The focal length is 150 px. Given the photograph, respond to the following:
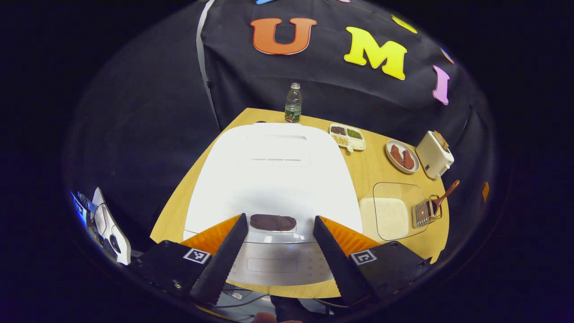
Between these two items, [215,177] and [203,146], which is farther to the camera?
[203,146]

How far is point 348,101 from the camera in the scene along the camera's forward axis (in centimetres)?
60.9

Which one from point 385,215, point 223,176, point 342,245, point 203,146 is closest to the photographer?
point 342,245

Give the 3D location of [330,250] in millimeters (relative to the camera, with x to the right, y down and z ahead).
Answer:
(38, 85, 96)

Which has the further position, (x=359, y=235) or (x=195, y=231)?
(x=195, y=231)

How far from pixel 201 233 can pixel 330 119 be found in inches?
30.01

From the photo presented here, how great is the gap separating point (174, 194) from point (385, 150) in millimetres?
790

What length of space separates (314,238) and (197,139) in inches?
34.93

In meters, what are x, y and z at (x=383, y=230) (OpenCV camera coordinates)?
(0.244, 0.190, 0.256)

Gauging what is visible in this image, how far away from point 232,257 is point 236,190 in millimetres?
109

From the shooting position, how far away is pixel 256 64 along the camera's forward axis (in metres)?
0.536

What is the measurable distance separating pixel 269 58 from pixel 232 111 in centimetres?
42.6

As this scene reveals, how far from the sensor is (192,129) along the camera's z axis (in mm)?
696

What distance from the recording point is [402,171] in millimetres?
415

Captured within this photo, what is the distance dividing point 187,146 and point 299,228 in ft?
2.823

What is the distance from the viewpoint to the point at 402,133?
23.78 inches

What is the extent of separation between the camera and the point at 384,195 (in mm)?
316

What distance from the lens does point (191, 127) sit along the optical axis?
684 mm

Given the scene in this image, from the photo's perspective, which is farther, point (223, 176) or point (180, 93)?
point (180, 93)

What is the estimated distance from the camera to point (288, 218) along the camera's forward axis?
0.162 meters

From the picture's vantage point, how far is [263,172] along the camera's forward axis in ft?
0.696

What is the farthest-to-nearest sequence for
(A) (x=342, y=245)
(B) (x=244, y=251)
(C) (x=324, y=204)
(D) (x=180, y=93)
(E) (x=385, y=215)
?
(D) (x=180, y=93)
(E) (x=385, y=215)
(C) (x=324, y=204)
(B) (x=244, y=251)
(A) (x=342, y=245)

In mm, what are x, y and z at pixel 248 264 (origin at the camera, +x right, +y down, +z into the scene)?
(-42, 131, 121)
